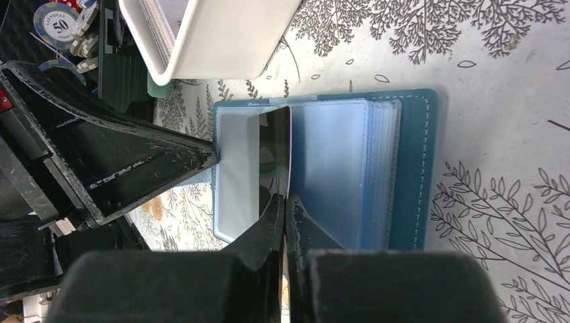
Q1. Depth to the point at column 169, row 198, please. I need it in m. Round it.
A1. 0.30 m.

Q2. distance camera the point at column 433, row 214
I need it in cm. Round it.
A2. 12 cm.

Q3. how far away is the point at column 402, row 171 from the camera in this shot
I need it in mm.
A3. 122 mm.

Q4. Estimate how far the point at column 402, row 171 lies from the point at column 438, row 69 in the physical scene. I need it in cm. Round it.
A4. 4 cm.

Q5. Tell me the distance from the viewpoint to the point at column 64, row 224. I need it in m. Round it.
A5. 0.16 m.

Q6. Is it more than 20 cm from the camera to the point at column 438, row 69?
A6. Nope.

